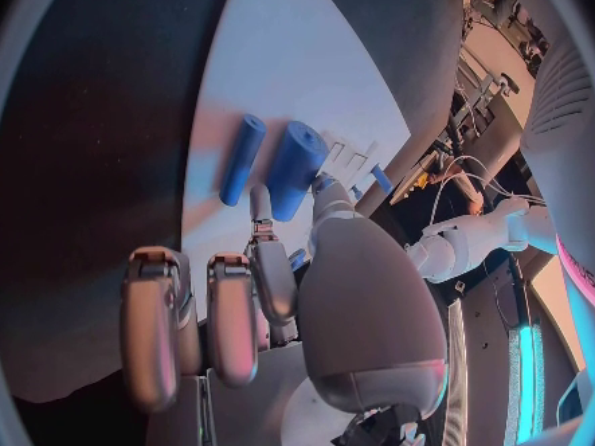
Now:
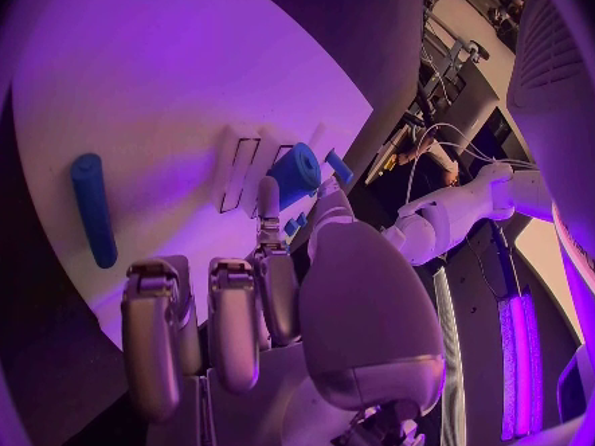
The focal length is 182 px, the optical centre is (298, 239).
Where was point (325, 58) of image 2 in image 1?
[387, 94]
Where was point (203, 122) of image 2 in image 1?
[314, 122]
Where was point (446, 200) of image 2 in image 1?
[466, 226]
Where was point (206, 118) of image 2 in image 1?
[316, 120]
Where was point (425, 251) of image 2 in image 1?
[443, 270]
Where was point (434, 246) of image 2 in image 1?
[453, 266]
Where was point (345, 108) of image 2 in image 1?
[392, 131]
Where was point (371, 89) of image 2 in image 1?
[411, 118]
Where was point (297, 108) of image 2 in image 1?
[364, 127]
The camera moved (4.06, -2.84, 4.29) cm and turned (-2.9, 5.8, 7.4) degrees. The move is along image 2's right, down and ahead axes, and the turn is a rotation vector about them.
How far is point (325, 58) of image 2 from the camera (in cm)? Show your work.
Match in image 1: (387, 94)
Lens distortion: too large to triangulate
Depth ≈ 11.3 cm
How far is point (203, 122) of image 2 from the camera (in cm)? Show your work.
Match in image 1: (314, 122)
Lens distortion: too large to triangulate
Depth ≈ 8.2 cm
